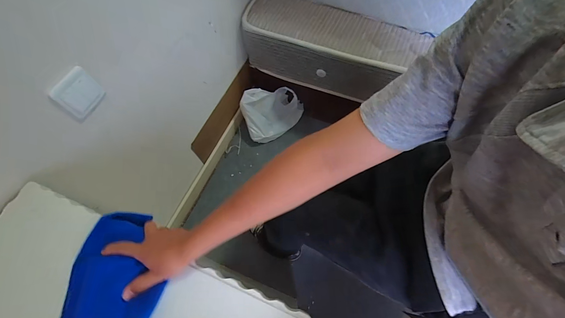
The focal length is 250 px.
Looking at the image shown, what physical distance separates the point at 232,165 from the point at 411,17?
90.2 cm

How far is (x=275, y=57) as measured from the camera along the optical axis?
3.370ft

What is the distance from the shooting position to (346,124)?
311 mm

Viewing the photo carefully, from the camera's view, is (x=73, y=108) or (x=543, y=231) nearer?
(x=543, y=231)

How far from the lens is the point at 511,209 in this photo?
0.234 meters

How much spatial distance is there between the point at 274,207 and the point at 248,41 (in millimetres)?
837

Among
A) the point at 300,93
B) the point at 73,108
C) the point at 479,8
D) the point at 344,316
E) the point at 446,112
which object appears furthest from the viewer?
the point at 300,93

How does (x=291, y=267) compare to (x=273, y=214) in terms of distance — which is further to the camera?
(x=291, y=267)

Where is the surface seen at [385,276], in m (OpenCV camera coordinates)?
(0.179, 0.203, 0.433)

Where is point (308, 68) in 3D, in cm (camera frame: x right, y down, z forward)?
(10.5, -36.3, 99.9)

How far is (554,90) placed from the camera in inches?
6.55

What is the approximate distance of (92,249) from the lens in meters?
0.414

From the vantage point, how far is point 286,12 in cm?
100.2

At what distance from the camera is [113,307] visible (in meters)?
0.379

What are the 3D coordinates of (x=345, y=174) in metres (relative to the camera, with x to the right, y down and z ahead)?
(0.081, 0.019, 0.323)

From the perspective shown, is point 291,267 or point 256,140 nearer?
point 291,267

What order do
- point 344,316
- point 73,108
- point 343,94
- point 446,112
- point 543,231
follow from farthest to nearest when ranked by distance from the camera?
point 343,94
point 344,316
point 73,108
point 446,112
point 543,231

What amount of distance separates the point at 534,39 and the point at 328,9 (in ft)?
3.124

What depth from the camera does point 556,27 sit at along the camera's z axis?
17.0cm

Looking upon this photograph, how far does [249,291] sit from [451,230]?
318mm

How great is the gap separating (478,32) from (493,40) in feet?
0.066

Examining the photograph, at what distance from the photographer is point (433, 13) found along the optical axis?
0.829m

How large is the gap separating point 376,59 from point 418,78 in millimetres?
698
